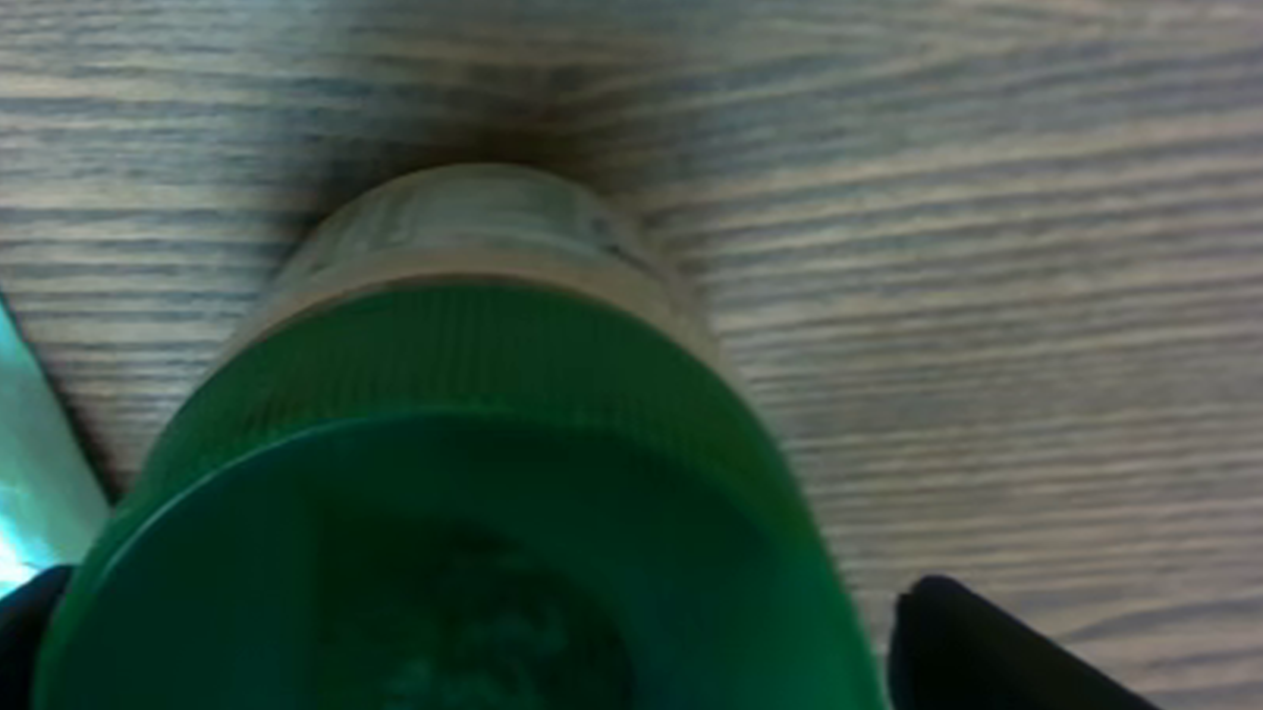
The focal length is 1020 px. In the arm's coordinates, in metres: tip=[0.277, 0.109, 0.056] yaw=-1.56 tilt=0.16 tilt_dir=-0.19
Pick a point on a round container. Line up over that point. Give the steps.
Round container: at (460, 598)
Going straight down, the gripper lands at: (507, 624)
Gap right in the picture: about -0.005 m
Gap up in the picture: about 0.014 m
Picture right, in the arm's axes = (cos(yaw), sin(yaw)) = (cos(-1.56), sin(-1.56)) = (0.011, -1.000)
Picture up, in the arm's axes = (-sin(yaw), cos(yaw)) = (1.000, 0.011)
Move = gap right * picture right + gap up * picture up = -0.005 * (0.011, -1.000) + 0.014 * (1.000, 0.011) = (0.014, 0.005) m
Target = tip + move = (0.277, 0.109) + (0.014, 0.005) = (0.291, 0.114) m
Distance to move = sqrt(0.014^2 + 0.005^2) = 0.015 m
Lined up before the move (within 0.02 m)? 0.015 < 0.02, so yes
